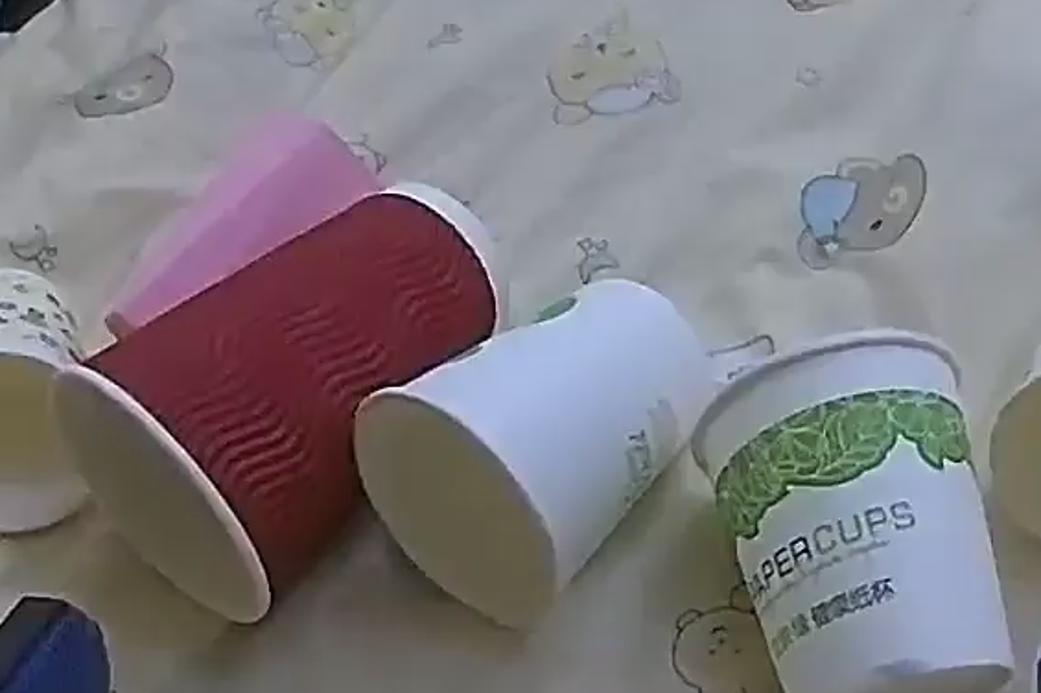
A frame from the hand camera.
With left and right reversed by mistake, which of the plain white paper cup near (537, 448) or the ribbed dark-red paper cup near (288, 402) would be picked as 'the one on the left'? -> the plain white paper cup
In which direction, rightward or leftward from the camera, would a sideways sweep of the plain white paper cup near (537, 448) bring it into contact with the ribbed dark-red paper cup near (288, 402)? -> leftward
